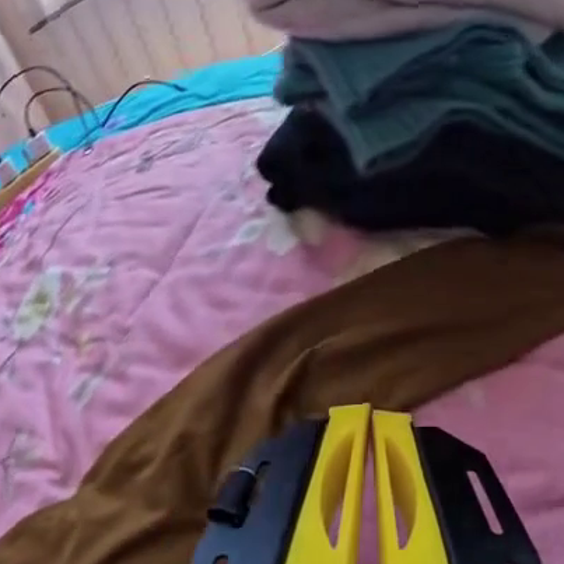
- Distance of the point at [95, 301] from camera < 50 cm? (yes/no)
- yes
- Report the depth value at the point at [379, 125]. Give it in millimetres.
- 250 mm
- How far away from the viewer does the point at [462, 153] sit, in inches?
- 9.6 in
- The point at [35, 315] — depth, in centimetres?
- 42.5 cm
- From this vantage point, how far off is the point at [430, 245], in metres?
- 0.301 m
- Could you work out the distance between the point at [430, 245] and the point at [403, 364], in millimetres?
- 110 mm
